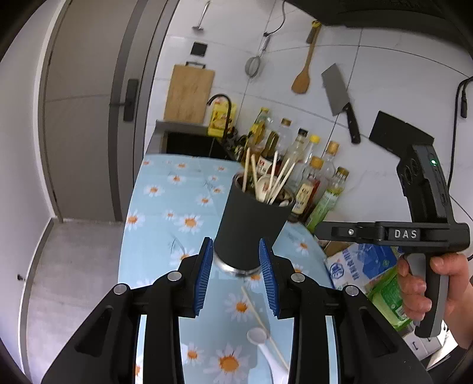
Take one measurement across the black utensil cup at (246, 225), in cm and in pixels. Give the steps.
Actual span ≈ 9.5 cm
Opposite edges: (222, 218), (277, 236)
Span in the image = √((277 − 222)² + (236 − 218)²) = 58 px
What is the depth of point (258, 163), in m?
0.676
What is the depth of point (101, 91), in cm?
75.5
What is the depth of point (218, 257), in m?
0.330
